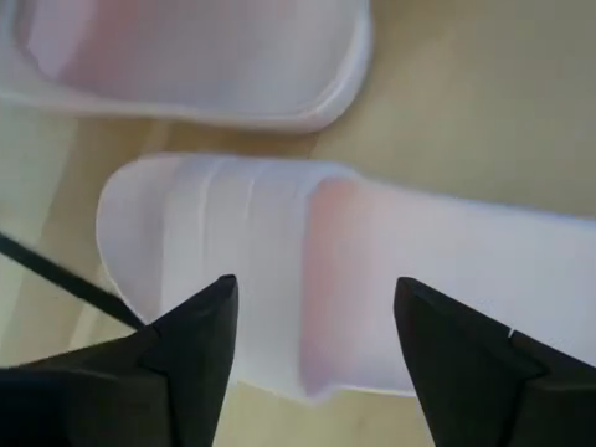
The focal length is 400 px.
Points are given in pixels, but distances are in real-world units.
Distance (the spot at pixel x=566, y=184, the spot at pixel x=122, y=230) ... 8 inches
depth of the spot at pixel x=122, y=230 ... 8 inches
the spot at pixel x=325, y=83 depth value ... 7 inches
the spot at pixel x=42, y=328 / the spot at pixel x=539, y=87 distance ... 11 inches
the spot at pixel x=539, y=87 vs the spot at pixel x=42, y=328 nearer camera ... The spot at pixel x=539, y=87
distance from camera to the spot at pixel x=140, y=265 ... 8 inches
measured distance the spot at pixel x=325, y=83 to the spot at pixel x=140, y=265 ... 5 inches
